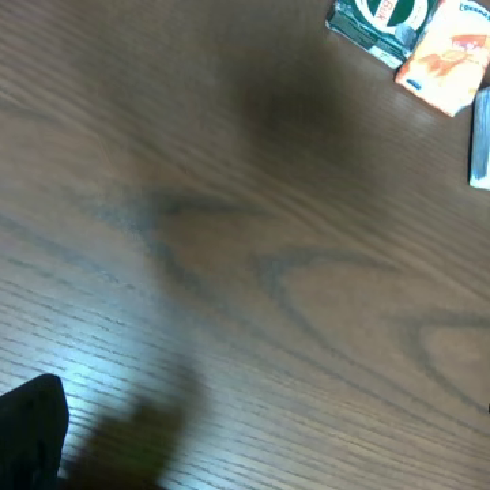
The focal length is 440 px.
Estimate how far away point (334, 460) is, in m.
0.29
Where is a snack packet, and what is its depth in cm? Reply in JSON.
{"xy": [443, 70], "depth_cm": 30.1}
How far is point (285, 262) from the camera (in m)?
0.29
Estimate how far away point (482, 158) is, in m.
0.31
